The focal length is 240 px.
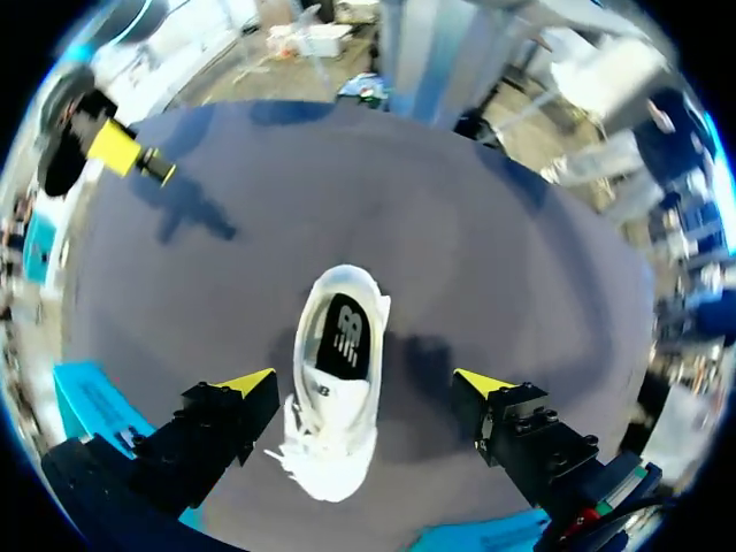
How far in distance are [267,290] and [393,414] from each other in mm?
223

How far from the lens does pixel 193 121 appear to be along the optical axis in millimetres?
333

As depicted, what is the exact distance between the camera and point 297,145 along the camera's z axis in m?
0.322

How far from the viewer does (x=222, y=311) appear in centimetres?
28.3

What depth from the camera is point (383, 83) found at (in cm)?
59.7

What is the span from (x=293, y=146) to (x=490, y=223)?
316 mm

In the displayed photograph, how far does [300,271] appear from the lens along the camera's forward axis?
0.964 ft

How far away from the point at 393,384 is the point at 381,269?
142 mm

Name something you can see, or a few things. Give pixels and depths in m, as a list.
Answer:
- tongue (330, 400): 0.178 m

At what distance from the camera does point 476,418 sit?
7.3 cm

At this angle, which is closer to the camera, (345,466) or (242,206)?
(345,466)

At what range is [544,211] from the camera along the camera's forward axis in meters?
0.321

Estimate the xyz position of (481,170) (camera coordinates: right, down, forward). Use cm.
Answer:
(18.2, -17.5, 32.5)

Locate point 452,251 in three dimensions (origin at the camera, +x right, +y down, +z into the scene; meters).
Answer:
(0.113, -0.040, 0.304)

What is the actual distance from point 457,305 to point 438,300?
0.026 meters

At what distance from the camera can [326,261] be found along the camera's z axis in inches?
11.68

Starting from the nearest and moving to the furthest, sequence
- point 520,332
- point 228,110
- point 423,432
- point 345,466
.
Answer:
point 345,466 < point 423,432 < point 520,332 < point 228,110

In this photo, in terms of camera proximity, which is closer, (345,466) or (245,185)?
(345,466)
